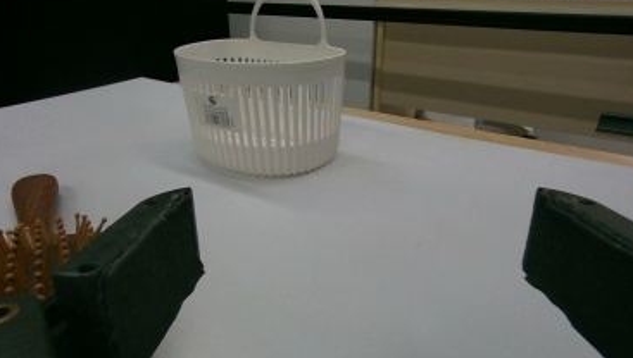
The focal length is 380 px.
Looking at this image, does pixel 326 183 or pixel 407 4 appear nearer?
pixel 326 183

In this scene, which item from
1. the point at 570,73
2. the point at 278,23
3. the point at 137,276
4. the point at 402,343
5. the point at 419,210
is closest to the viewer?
the point at 137,276

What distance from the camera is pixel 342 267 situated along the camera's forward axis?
0.747ft

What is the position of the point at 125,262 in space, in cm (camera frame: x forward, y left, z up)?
(6.6, 3.3, -1.5)

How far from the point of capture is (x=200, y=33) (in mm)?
1544

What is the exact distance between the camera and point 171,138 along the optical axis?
0.425 meters

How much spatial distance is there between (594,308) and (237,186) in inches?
10.96

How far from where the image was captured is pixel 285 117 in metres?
0.309

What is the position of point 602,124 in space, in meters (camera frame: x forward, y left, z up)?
(1.196, -0.941, 0.179)

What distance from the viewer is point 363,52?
4.935ft

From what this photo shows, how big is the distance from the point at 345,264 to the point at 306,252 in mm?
28

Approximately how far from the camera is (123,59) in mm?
1487

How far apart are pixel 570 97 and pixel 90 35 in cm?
169.5

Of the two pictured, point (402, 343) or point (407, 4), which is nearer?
point (402, 343)

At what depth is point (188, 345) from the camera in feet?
0.589

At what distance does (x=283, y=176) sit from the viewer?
33.8 cm

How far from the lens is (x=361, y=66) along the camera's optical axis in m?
1.530

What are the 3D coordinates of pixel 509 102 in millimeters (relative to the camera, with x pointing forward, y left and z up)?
(1325, -696, 276)

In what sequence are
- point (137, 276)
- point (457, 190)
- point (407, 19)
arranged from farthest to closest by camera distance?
point (407, 19), point (457, 190), point (137, 276)

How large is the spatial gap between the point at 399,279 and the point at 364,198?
95 mm

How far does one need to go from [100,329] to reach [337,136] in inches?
12.18

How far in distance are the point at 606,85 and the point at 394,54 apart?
28.02 inches

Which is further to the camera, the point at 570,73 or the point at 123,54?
the point at 123,54
